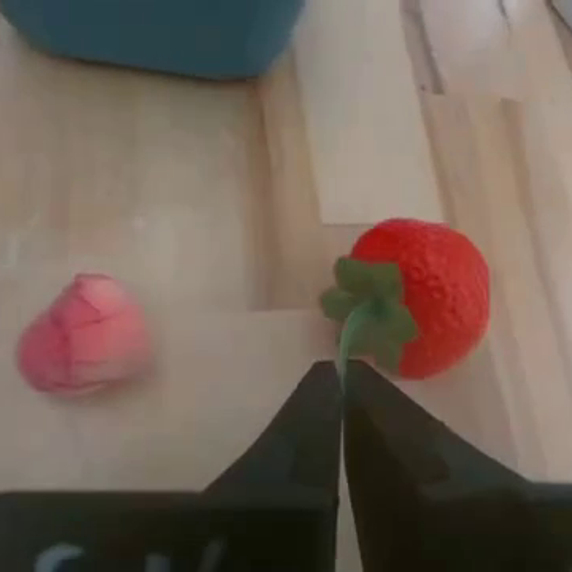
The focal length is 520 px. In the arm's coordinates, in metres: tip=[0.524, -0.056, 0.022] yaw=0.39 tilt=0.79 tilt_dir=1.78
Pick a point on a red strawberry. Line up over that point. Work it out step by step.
Red strawberry: at (428, 299)
Spot straight below the gripper: (314, 403)
Gap right in the picture ≈ 0.021 m
Gap up in the picture ≈ 0.019 m
Picture right, in the arm's axes = (cos(yaw), sin(yaw)) = (cos(0.39), sin(0.39)) = (0.925, 0.380)
Picture up, in the arm's axes = (-sin(yaw), cos(yaw)) = (-0.380, 0.925)
Move = gap right · picture right + gap up · picture up = 0.021 · (0.925, 0.380) + 0.019 · (-0.380, 0.925) = (0.012, 0.026) m
Target = tip + move = (0.524, -0.056) + (0.012, 0.026) = (0.536, -0.030) m
Distance to move = √(0.012² + 0.026²) = 0.029 m
Lined up before the move (within 0.02 m)? 0.029 ≥ 0.02, so no
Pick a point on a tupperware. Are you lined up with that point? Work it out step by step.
Tupperware: at (154, 32)
Spot straight below the gripper: (314, 403)
Gap right in the picture ≈ -0.048 m
Gap up in the picture ≈ 0.088 m
Picture right, in the arm's axes = (cos(yaw), sin(yaw)) = (cos(0.39), sin(0.39)) = (0.925, 0.380)
Picture up, in the arm's axes = (-sin(yaw), cos(yaw)) = (-0.380, 0.925)
Move = gap right · picture right + gap up · picture up = -0.048 · (0.925, 0.380) + 0.088 · (-0.380, 0.925) = (-0.078, 0.063) m
Target = tip + move = (0.524, -0.056) + (-0.078, 0.063) = (0.446, 0.007) m
Distance to move = √((-0.078)² + 0.063²) = 0.100 m
Lined up (within 0.02 m)? 0.100 ≥ 0.02, so no
